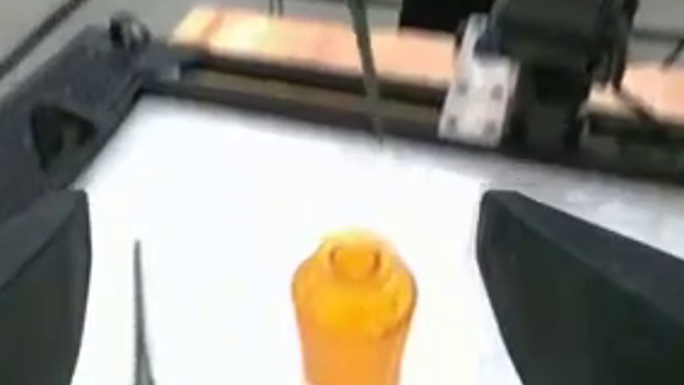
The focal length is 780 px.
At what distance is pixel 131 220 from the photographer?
24.23 inches

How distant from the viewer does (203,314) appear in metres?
0.551

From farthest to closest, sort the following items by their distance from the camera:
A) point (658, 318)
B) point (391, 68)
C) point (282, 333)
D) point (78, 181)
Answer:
point (391, 68), point (78, 181), point (282, 333), point (658, 318)

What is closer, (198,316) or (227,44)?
(198,316)

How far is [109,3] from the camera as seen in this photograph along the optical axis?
2.664 meters

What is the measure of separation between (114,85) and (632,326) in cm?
70.0

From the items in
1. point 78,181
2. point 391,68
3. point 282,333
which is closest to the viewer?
point 282,333

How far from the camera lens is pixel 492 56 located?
74.6 cm

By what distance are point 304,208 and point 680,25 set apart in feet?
7.558

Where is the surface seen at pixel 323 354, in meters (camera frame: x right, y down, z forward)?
(-0.013, 0.096, 0.482)

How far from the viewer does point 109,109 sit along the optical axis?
0.696m

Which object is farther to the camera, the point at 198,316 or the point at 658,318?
the point at 198,316

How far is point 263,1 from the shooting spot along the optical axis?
266.8 centimetres

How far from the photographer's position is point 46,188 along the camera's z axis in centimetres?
62.2

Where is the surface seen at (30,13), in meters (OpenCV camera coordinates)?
(-1.120, -0.640, 2.625)

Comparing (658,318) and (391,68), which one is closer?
(658,318)

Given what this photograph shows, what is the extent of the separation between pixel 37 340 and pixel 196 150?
1.997 feet

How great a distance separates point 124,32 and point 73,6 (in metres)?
1.543

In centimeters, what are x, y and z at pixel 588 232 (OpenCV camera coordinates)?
(2.8, 0.4, 9.6)

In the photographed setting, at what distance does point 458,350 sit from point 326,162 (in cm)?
20.5

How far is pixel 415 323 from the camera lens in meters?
0.551

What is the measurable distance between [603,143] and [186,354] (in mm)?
379

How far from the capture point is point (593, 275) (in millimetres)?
86
